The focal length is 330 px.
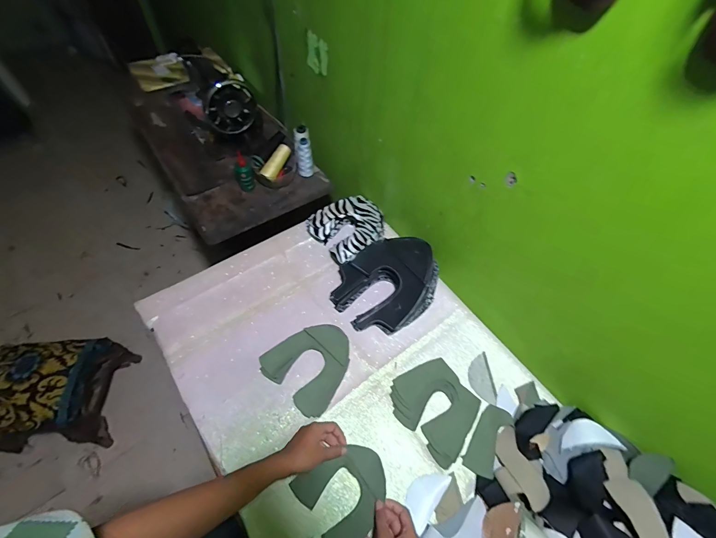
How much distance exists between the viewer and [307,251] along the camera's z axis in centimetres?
82.9

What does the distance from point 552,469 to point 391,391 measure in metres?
0.314

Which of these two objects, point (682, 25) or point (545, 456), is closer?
point (682, 25)

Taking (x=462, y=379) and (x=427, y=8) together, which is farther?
(x=462, y=379)

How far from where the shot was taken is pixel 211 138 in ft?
3.341

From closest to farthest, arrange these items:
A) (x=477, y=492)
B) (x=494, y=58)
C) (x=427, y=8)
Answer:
(x=494, y=58) < (x=427, y=8) < (x=477, y=492)

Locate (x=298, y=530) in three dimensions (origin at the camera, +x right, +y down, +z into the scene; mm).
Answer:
(-97, 426, 532)

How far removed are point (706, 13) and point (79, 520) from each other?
70.5 cm

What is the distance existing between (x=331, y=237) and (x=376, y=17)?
47.3 centimetres

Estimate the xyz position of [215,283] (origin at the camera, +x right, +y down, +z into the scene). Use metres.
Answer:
(-0.334, 0.034, 0.767)

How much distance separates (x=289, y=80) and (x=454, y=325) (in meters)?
0.867

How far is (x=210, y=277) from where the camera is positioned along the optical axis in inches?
30.36

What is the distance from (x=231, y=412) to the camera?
2.057 ft

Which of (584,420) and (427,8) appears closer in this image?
(427,8)

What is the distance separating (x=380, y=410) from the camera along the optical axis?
64.0cm

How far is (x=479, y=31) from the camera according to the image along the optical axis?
1.508 feet

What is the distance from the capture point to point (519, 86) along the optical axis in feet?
1.492

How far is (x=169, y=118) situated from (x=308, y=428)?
1.097 metres

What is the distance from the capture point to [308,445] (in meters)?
0.512

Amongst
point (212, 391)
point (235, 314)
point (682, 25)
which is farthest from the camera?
point (235, 314)

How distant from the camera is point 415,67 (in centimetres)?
59.8

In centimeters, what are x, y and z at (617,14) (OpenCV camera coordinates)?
(26.4, -25.9, 33.3)

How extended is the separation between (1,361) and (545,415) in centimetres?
153.3
